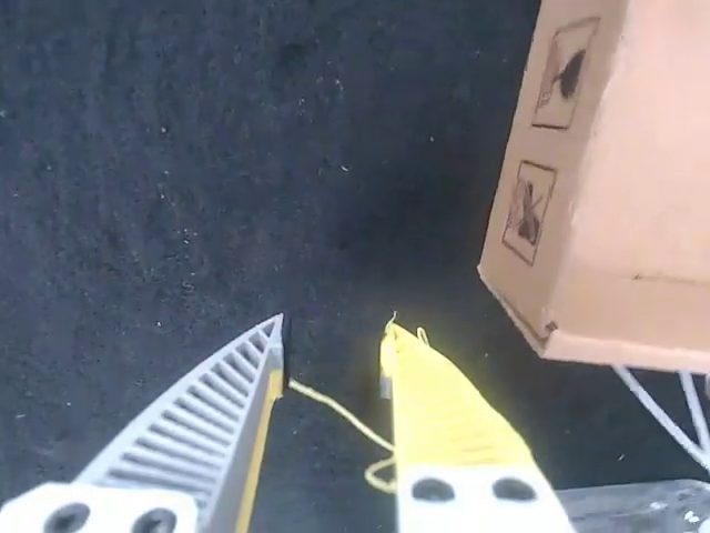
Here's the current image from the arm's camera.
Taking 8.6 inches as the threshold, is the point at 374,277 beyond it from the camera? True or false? false
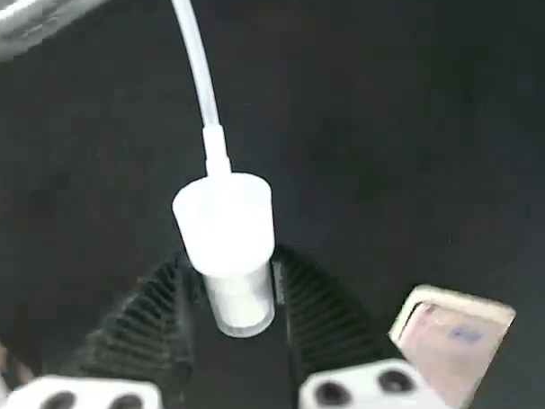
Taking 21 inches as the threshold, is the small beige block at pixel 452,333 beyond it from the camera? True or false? false
